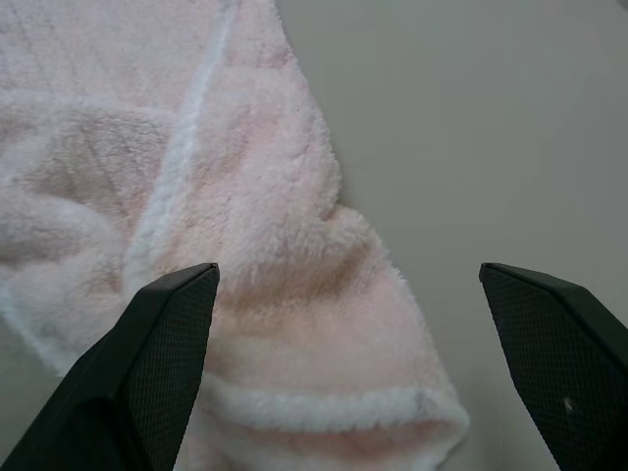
- i need the depth for the spot at pixel <260, 453>
Use centimetres. Tell me briefly.
- 9.7 centimeters from the camera.
- Compute the norm of the vector from the spot at pixel <260, 453> to the spot at pixel <332, 365>. Use centimetres. Tell me briefly.
- Straight line: 2.9 centimeters.
- distance from the spot at pixel <278, 38> to the spot at pixel <99, 211>? Use centimetres. Tell me briefly.
- Just about 12.4 centimeters.
- Give me the range from the camera to the spot at pixel <332, 365>. Use centimetres. Tell me briefly.
- Around 10.9 centimeters.
- Seen from the camera, which is farther off, the spot at pixel <337, 428> or the spot at pixel <50, 164>? Tell me briefly.
- Probably the spot at pixel <50, 164>.
- From the camera, how far is the spot at pixel <278, 38>? Use centimetres. Answer in a sentence.
- The depth is 18.9 centimeters.
- Between the spot at pixel <337, 428> and the spot at pixel <50, 164>, what's the distance? Use centimetres. Tell me briefly.
- Around 11.7 centimeters.
- How far does the spot at pixel <113, 222> lie from the point of view of this shot? Use centimetres. Tell me briefly.
- Roughly 12.0 centimeters from the viewpoint.
